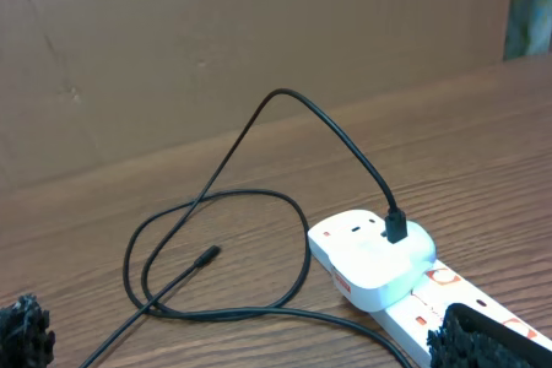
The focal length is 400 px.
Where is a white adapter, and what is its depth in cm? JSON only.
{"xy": [398, 283], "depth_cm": 25.5}
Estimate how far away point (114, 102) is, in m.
0.59
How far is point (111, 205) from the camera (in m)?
0.52
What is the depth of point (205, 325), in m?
0.32
